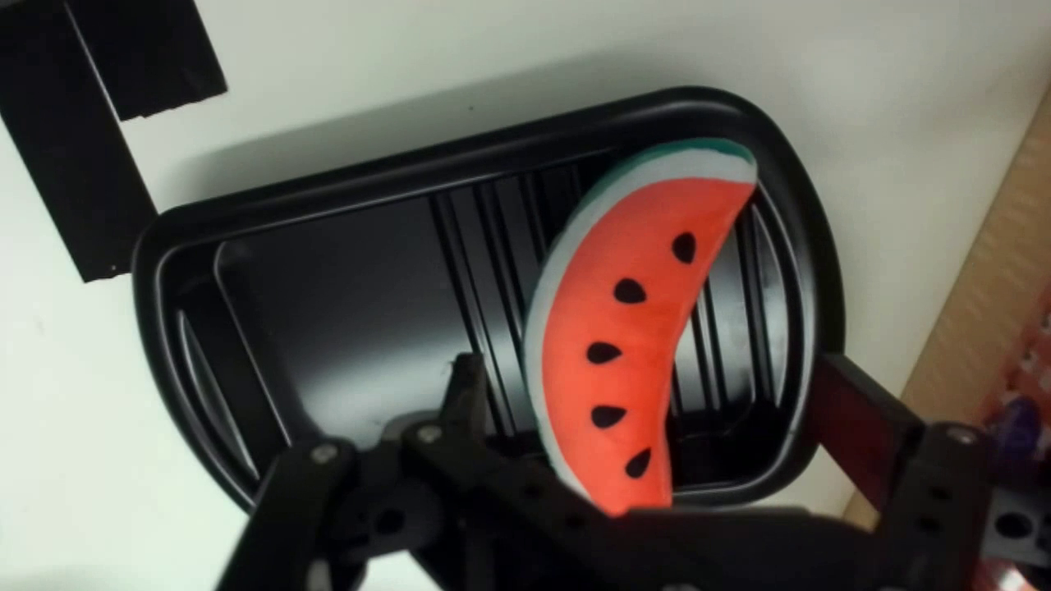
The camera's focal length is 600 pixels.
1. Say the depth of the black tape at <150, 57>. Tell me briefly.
22.1 centimeters or so.
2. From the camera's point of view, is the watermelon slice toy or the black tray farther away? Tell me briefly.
Looks like the black tray.
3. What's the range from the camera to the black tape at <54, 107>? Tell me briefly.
23.3 centimeters, roughly.
